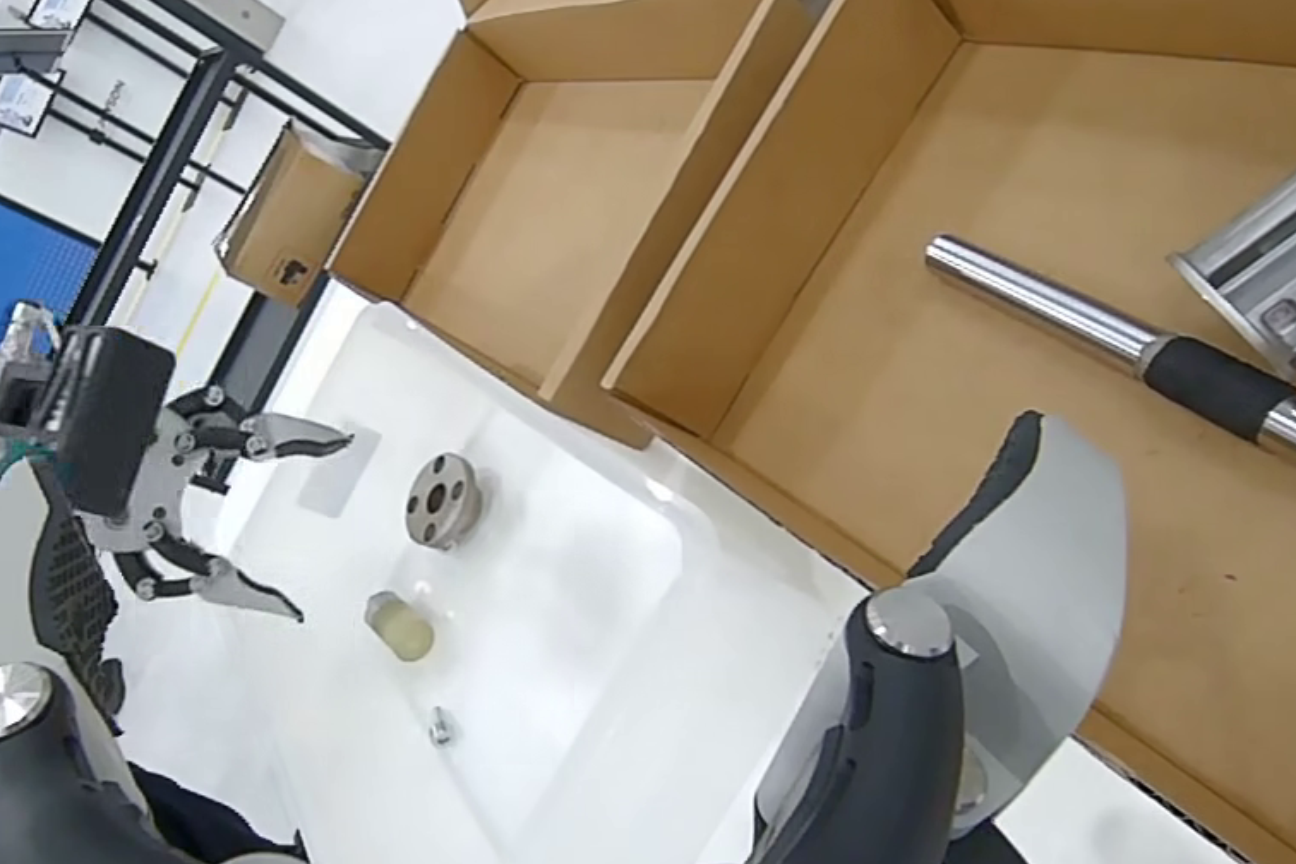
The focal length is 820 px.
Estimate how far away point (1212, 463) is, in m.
0.22
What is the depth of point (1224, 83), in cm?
24.9
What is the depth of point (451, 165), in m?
0.62
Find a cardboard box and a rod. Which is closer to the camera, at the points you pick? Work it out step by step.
Cardboard box: pixel (295, 210), depth ≈ 141.2 cm
Rod: pixel (1202, 379), depth ≈ 21.3 cm
Depths: 21.3 < 141.2
Answer: rod
